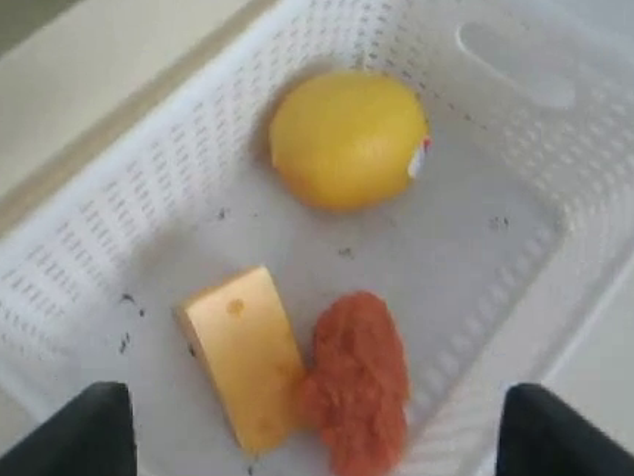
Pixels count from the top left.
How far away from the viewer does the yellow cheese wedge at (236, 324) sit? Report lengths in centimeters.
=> Its depth is about 25.5 cm.
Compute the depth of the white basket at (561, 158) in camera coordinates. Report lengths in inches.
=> Its depth is about 11.8 in.
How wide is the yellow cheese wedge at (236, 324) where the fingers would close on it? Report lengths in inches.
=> 1.3 in
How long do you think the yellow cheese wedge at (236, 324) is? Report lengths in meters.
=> Best guess, 0.062 m.
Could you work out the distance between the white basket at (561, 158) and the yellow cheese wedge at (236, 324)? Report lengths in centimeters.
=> It's about 15.0 cm.
